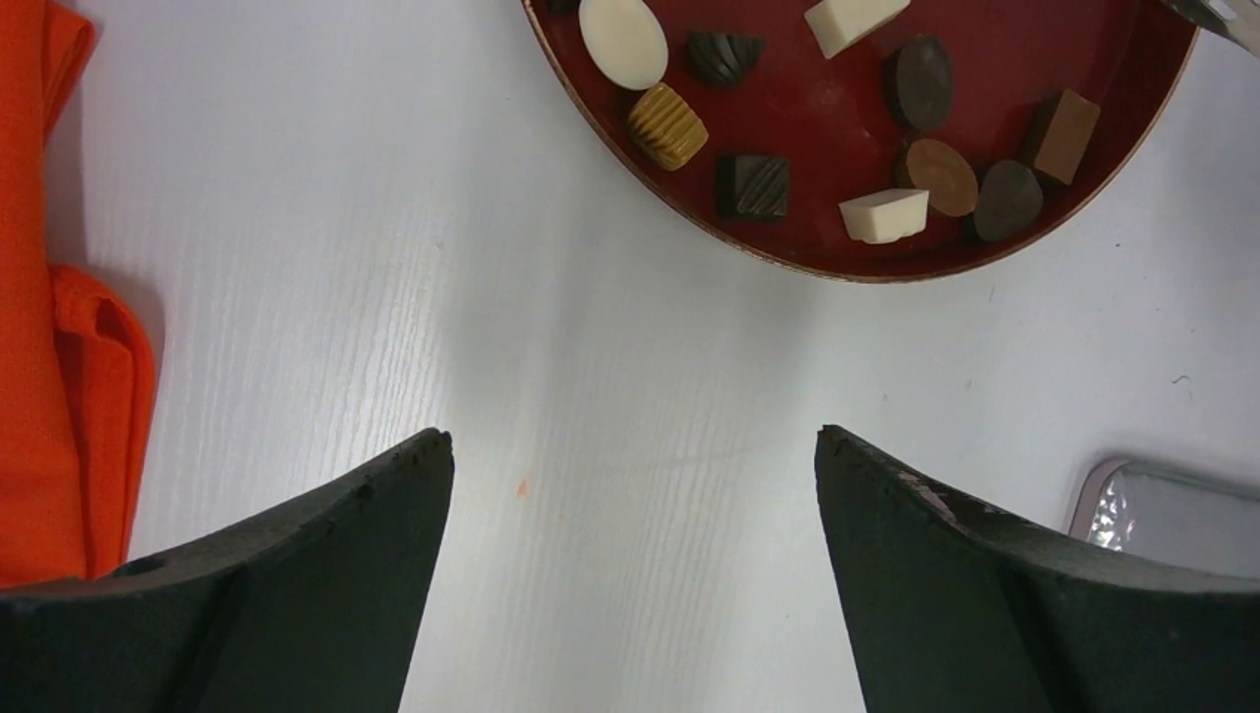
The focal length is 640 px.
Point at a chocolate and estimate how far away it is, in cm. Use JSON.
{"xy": [754, 177], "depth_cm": 25.0}
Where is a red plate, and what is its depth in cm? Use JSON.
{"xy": [1104, 48], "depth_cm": 28.9}
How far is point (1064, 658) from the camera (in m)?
0.06
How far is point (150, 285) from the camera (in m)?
0.23
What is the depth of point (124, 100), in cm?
22.1
